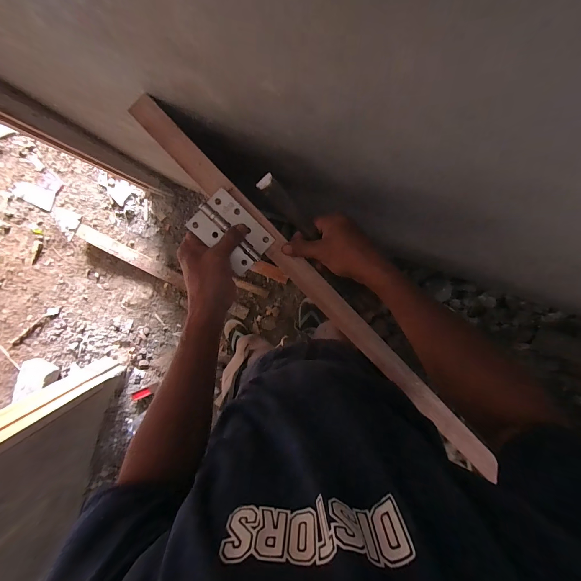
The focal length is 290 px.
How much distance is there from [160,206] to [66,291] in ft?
1.98

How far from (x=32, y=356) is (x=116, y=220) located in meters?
0.76

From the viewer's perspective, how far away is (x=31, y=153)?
4.202ft

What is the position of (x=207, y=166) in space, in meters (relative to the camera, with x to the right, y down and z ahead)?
(-0.110, -0.164, 0.381)

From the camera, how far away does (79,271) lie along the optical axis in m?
1.31

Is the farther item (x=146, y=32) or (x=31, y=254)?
(x=31, y=254)

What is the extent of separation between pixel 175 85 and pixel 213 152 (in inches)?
9.41

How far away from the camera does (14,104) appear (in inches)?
21.82

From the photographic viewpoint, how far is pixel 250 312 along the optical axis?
1331 millimetres

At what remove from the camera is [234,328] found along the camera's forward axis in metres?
1.32

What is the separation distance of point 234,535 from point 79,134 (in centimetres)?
90.1

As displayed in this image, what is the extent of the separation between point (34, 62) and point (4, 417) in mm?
952

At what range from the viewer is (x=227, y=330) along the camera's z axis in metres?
1.33

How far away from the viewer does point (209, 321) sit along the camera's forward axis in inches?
14.42

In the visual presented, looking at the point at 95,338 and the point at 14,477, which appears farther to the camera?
the point at 95,338

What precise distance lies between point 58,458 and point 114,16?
1327 mm

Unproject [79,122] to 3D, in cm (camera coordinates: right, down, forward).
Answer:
(-49.8, -39.7, 67.8)

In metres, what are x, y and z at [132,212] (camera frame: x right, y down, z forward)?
(-0.700, -0.345, 1.274)

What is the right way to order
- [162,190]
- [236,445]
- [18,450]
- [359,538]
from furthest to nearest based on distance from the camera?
1. [162,190]
2. [18,450]
3. [236,445]
4. [359,538]

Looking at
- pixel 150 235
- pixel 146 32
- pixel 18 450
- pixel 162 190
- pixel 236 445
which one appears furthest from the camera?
pixel 150 235

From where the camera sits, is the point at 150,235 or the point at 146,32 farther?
the point at 150,235

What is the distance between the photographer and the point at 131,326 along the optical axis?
4.362 ft

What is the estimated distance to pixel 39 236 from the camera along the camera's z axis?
51.84 inches
